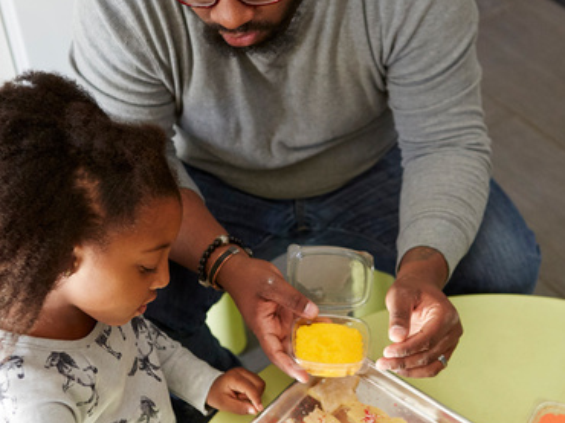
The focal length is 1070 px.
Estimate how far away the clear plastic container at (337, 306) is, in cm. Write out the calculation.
Edge pixels: (328, 246), (326, 378)
Real span ≈ 16.4 cm
Span in the image = √((328 − 326)² + (378 − 246)²) = 132 px
Distance = focal length × real span ÷ span in the image = 1070 × 16.4 ÷ 132 = 132.9 cm
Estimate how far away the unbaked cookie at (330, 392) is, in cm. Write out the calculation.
Edge pixels: (308, 393), (355, 394)
Real span ≈ 5.5 cm
Span in the image = √((355 − 308)² + (394 − 393)²) = 47 px
Distance = focal length × real span ÷ span in the image = 1070 × 5.5 ÷ 47 = 125.2 cm
